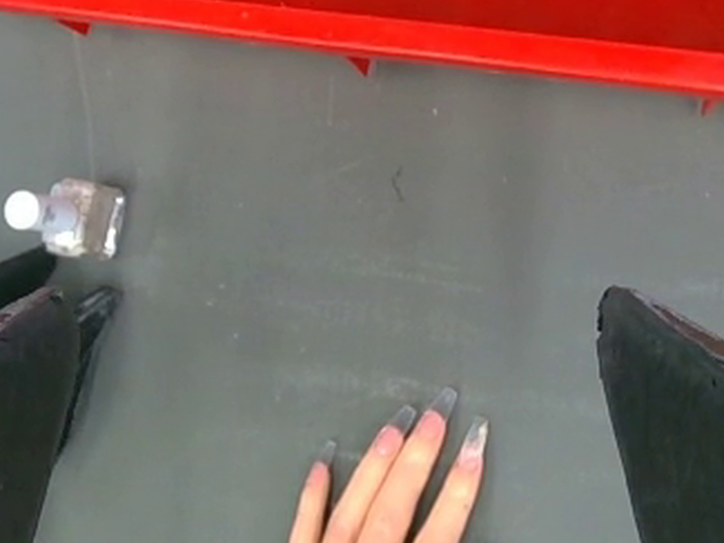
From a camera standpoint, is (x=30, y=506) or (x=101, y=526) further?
(x=101, y=526)

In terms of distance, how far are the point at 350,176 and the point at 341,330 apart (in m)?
0.07

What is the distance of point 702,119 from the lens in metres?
0.36

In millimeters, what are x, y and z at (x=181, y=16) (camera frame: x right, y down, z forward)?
(-70, -99, 332)

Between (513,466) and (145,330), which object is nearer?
(513,466)

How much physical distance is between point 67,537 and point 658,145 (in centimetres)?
32.4

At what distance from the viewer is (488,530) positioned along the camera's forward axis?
378 mm

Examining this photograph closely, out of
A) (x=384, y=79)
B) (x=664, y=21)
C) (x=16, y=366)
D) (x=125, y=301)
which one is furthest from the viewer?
(x=125, y=301)

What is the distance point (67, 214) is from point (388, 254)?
0.473 ft

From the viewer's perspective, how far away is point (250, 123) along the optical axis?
0.41 meters

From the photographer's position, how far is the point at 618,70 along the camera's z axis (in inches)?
11.64

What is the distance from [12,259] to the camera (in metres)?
0.41

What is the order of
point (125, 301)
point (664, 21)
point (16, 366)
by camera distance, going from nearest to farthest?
point (16, 366), point (664, 21), point (125, 301)

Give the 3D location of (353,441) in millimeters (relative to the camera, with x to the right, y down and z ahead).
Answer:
(-4, 74, 393)

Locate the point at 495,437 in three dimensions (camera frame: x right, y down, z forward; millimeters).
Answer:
(57, 70, 379)

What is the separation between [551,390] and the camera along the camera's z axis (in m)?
0.37

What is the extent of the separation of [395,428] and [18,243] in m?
0.21

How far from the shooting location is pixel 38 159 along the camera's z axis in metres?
0.43

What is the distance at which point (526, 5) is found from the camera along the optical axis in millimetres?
378

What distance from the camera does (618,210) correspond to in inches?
14.57

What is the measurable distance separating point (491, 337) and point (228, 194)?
0.14 meters

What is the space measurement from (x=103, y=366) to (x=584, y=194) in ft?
0.78
